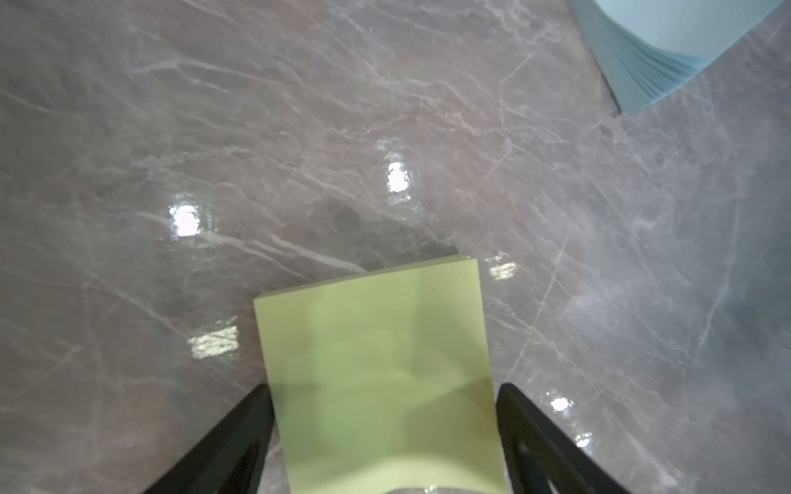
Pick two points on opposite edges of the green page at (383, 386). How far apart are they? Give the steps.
Actual size ≈ 7.3 cm
Opposite edges: (274, 401), (490, 373)
Apparent size = √((490 - 274)² + (401 - 373)²) = 218 px
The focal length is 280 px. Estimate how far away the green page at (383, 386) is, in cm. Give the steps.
Depth = focal length · actual size / apparent size = 280 · 7.3 / 218 = 9.4 cm
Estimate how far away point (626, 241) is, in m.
0.125
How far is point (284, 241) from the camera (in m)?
0.098
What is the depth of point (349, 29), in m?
0.097
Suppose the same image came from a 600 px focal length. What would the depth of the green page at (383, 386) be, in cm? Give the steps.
Depth = focal length · actual size / apparent size = 600 · 7.3 / 218 = 20.1 cm
